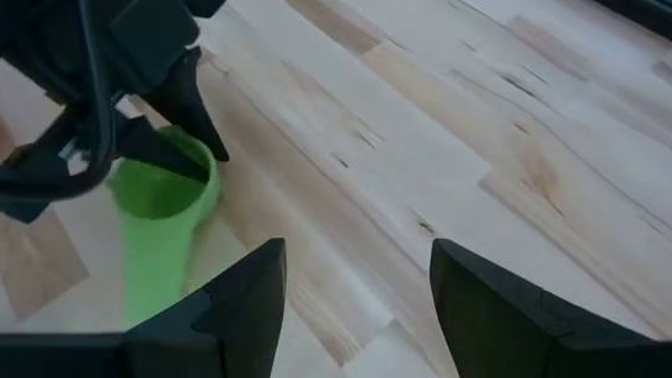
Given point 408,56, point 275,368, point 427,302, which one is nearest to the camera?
point 275,368

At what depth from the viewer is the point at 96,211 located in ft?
0.908

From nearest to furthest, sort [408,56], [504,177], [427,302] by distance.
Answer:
[427,302] → [504,177] → [408,56]

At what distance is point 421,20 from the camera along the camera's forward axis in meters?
0.381

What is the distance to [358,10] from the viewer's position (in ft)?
1.270

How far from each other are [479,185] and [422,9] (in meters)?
0.198

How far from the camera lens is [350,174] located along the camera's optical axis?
0.295 meters

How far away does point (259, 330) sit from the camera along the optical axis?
77 mm

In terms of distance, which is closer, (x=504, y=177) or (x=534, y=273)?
(x=534, y=273)

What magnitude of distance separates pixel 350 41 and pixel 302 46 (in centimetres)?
4.4

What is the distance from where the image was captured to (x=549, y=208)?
0.284 metres

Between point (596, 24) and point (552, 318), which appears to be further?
point (596, 24)

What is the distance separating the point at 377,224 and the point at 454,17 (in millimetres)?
232

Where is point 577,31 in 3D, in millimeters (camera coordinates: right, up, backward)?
(225, 147, -376)

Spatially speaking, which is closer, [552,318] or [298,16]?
[552,318]

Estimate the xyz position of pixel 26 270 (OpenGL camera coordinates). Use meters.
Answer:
(-0.205, -0.054, -0.255)

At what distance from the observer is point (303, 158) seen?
302mm

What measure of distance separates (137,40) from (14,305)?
0.632ft

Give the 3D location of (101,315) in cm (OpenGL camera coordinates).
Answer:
(-14.6, -7.9, -24.2)

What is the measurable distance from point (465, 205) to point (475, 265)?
0.676 ft

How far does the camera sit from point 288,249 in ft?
0.874

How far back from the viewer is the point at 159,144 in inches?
9.39

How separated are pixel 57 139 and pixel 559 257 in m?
0.301
